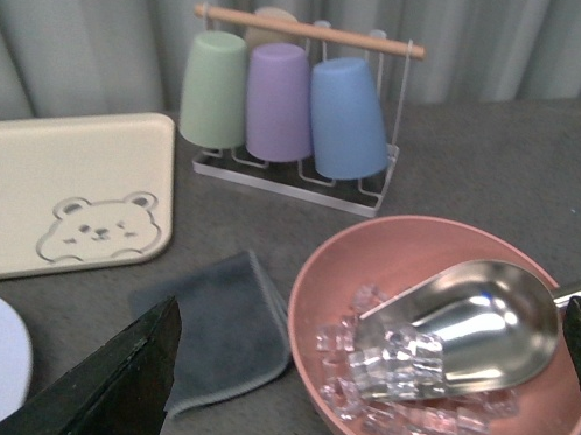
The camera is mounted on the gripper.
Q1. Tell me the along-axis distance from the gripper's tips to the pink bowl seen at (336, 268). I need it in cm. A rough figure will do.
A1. 22

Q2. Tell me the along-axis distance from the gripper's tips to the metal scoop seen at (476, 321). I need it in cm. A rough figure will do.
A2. 17

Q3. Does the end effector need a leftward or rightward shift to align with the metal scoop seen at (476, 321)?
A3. right

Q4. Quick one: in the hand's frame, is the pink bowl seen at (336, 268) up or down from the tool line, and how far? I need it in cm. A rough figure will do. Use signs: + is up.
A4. -16

